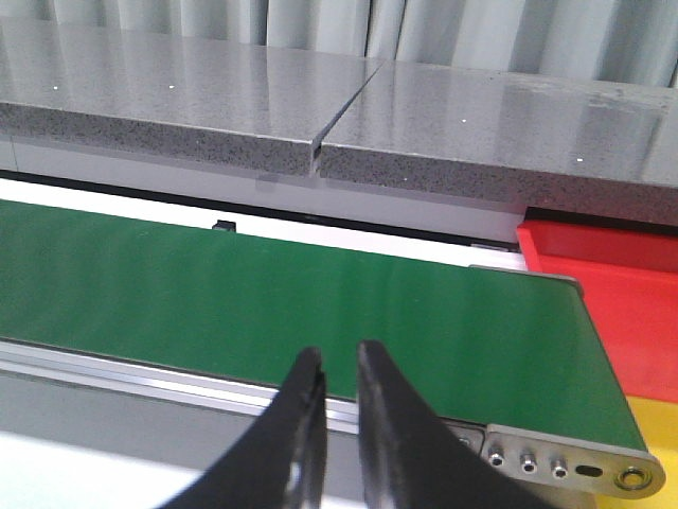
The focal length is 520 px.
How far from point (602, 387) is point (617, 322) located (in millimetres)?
201

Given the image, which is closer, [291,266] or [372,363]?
[372,363]

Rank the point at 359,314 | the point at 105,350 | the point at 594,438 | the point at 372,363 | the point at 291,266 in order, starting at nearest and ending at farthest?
the point at 372,363, the point at 594,438, the point at 105,350, the point at 359,314, the point at 291,266

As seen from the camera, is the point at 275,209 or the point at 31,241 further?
the point at 275,209

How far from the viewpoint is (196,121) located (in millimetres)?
563

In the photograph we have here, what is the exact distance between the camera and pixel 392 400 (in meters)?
0.087

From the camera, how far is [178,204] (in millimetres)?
611

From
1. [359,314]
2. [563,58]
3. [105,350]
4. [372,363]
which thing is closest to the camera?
[372,363]

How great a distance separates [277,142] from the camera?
21.02 inches

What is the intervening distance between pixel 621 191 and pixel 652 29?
704mm

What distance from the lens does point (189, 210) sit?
23.25 inches

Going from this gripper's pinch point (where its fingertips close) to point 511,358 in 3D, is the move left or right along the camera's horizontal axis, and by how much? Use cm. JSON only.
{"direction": "right", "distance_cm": 9.5}

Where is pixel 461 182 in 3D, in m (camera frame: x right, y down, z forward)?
(0.126, -0.059, 0.521)

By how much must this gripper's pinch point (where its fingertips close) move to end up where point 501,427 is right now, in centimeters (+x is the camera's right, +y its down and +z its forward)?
(7.5, 5.5, 13.1)

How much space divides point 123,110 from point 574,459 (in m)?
0.537

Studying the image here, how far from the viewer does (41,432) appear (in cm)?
31.0

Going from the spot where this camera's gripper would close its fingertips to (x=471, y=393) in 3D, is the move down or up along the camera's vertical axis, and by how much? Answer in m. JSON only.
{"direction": "down", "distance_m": 0.045}

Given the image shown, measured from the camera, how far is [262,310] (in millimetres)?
315

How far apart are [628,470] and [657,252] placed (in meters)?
0.352

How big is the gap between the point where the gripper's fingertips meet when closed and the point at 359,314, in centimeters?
20.3

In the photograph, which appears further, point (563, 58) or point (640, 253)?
point (563, 58)

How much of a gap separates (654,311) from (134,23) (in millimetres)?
1144

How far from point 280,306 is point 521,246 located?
28.2cm

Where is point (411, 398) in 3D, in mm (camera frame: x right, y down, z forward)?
(13, 26, 88)

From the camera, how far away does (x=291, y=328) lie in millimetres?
303

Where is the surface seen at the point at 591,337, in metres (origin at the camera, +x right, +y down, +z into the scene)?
(0.154, 0.057, 0.317)

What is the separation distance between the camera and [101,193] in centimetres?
62.1
